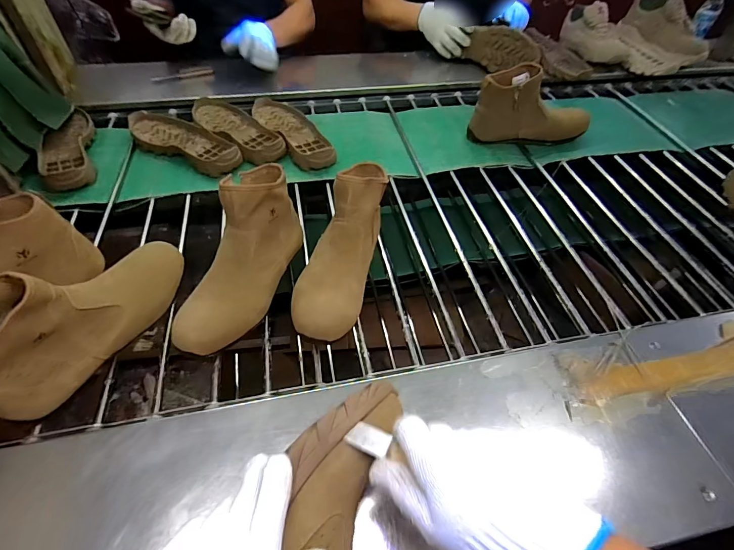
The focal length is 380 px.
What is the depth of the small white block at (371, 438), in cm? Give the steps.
Edge pixels: (349, 430), (388, 449)
Actual size: about 3.9 cm
Apparent size = sqrt((388 - 349)^2 + (449 - 430)^2) = 43 px
Distance from the camera = focal length * actual size / apparent size = 380 * 3.9 / 43 = 34.5 cm
